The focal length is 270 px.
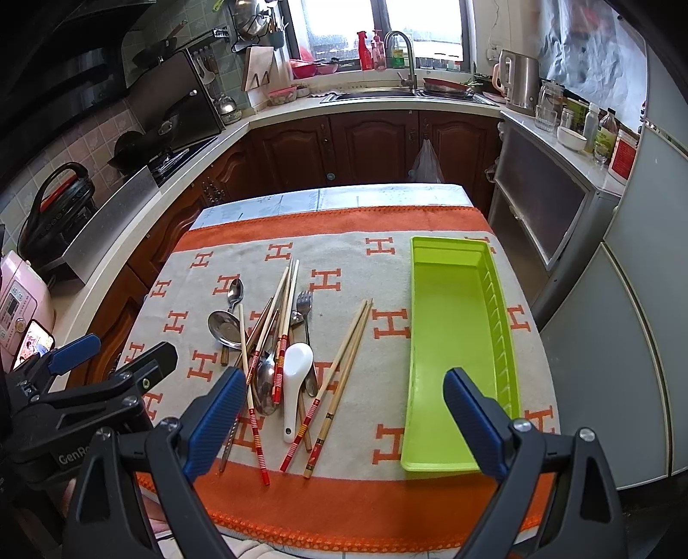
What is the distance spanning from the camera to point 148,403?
0.29 meters

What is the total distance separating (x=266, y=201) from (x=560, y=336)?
0.89 m

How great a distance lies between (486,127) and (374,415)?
114.6cm

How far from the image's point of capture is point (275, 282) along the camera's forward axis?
400 mm

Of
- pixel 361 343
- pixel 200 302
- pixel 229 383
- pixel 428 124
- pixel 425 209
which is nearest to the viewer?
pixel 229 383

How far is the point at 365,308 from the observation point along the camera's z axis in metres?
0.35

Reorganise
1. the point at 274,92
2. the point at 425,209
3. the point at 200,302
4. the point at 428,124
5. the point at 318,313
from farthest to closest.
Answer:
the point at 274,92
the point at 428,124
the point at 425,209
the point at 200,302
the point at 318,313

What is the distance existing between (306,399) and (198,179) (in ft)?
2.44

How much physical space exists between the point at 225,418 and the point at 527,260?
3.290 ft

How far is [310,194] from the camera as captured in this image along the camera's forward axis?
1.851 feet

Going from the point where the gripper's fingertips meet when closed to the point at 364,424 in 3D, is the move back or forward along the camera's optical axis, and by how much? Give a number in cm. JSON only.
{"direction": "forward", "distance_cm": 12.7}

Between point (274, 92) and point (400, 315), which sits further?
point (274, 92)

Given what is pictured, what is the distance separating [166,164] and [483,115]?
122.8 cm

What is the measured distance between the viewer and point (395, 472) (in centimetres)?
21.7

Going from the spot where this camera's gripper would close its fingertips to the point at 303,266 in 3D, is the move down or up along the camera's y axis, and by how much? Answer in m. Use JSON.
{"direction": "up", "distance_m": 0.084}

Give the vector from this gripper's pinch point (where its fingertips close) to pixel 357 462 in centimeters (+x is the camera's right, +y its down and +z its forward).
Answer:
(1.2, 13.3, 10.0)

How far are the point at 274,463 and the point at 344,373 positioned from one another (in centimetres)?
13.2

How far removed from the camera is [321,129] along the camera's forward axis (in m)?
0.93

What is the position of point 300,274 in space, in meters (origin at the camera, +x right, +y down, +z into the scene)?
(-0.070, -0.035, 0.405)

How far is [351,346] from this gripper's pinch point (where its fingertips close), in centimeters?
18.9

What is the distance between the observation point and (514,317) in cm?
30.6

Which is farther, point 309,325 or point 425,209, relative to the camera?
point 425,209

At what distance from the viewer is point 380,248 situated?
1.370 ft

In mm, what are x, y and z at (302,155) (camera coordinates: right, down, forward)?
(-186, -615, 1023)

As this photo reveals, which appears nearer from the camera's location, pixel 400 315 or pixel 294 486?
pixel 294 486

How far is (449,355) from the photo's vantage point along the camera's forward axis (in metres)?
0.29

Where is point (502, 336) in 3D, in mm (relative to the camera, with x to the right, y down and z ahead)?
(182, 46, 262)
